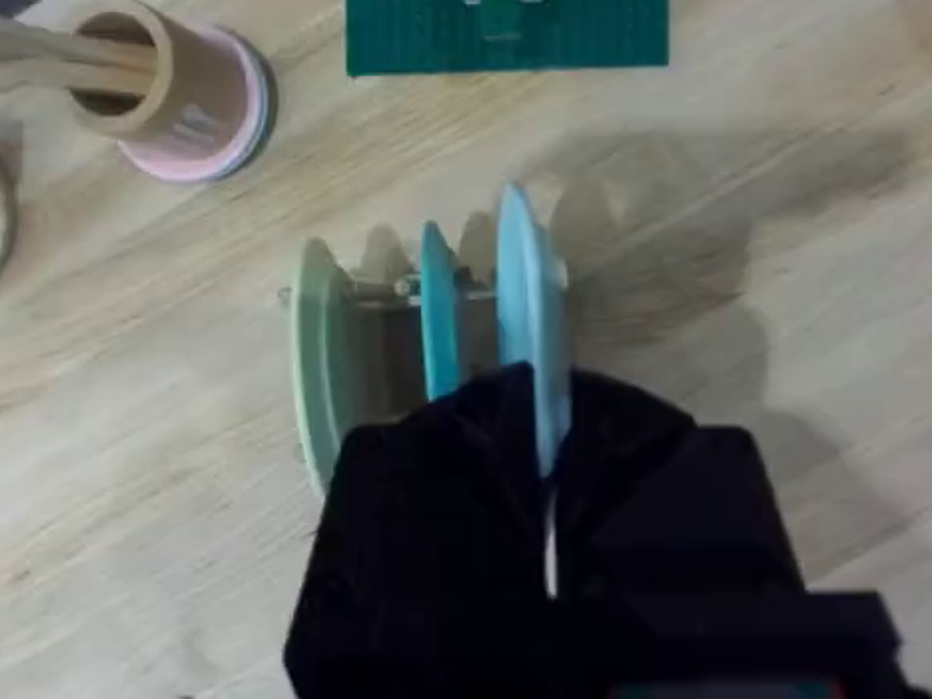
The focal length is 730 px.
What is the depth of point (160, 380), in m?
0.382
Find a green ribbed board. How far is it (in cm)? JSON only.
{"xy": [597, 26], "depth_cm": 35.7}
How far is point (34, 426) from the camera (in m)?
0.389
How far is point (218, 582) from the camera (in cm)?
38.1
